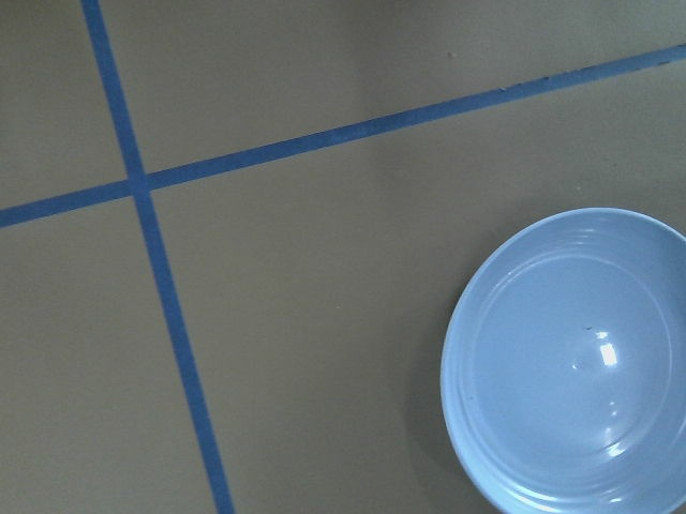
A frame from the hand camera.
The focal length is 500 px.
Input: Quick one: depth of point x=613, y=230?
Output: 313 millimeters.
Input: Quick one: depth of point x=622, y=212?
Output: 309 millimeters.
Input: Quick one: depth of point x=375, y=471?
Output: 310 millimeters.
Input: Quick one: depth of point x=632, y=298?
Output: 324 millimeters.
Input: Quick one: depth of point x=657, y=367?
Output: 326 millimeters.
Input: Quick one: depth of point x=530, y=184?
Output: 325 millimeters.
